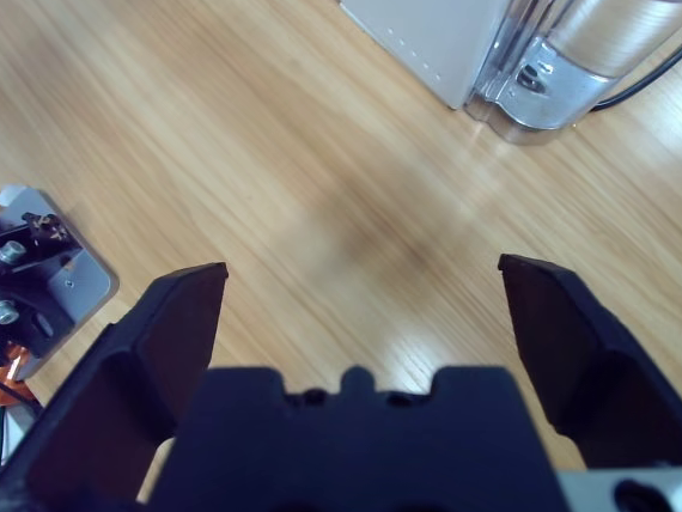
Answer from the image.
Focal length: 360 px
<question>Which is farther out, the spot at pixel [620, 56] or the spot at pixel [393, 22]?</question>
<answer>spot at pixel [393, 22]</answer>
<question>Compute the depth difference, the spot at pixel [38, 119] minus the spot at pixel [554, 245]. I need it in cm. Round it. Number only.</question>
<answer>5</answer>
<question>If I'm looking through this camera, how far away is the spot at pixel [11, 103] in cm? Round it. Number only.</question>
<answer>31</answer>
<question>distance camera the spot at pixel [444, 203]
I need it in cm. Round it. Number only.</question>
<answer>26</answer>
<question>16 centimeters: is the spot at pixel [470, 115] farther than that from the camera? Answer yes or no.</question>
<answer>Yes</answer>
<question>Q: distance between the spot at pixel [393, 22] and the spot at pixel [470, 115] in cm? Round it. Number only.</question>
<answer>8</answer>
